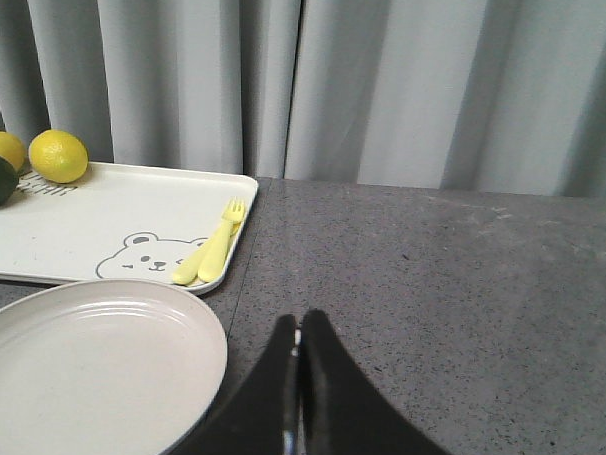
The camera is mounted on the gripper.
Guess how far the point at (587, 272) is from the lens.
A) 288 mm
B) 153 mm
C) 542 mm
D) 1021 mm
C) 542 mm
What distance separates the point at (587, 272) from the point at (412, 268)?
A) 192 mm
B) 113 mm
A) 192 mm
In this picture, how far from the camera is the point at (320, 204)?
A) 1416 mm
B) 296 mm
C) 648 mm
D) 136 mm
C) 648 mm
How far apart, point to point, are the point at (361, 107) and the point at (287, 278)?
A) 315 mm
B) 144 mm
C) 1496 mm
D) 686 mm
A) 315 mm
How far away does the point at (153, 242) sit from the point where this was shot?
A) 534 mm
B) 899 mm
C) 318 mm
A) 534 mm
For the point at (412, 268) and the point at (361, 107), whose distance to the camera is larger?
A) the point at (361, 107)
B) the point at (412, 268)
A) the point at (361, 107)
